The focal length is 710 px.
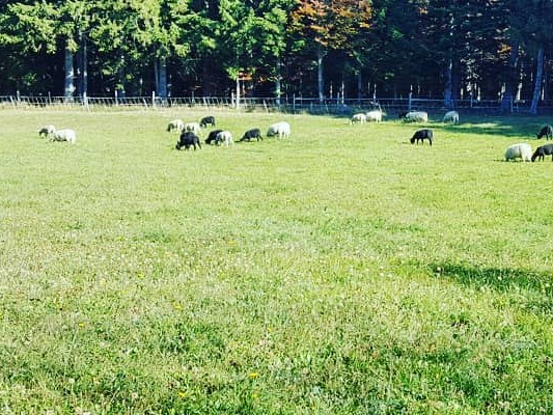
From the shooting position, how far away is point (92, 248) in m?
10.0

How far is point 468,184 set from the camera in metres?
16.9

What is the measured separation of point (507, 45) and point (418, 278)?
57.1 meters

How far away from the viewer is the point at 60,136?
32.0 m

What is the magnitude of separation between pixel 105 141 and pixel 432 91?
42.6m

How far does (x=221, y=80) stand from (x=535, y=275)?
63560mm

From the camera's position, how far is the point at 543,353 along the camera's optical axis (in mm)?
5521

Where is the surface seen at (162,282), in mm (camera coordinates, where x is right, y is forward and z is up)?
(-1235, 8011, -825)

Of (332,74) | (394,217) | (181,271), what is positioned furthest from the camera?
(332,74)

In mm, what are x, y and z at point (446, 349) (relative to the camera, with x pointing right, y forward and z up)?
(1386, 5700, -1156)

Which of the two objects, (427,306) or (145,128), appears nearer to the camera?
(427,306)

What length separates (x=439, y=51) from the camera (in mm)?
56901

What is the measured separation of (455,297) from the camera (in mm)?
7128

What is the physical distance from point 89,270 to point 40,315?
1794 millimetres

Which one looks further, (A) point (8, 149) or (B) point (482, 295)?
(A) point (8, 149)

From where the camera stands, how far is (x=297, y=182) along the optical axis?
1782 cm

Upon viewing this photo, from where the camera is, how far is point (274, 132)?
32.9m

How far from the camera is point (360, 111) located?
5393 cm

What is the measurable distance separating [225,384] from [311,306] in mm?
1884

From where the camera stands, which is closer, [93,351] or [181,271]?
[93,351]

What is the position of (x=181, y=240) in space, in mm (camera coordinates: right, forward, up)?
(-1368, 10590, -475)

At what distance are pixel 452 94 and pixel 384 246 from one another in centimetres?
5446

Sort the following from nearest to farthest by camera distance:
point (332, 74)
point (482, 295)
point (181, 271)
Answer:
1. point (482, 295)
2. point (181, 271)
3. point (332, 74)
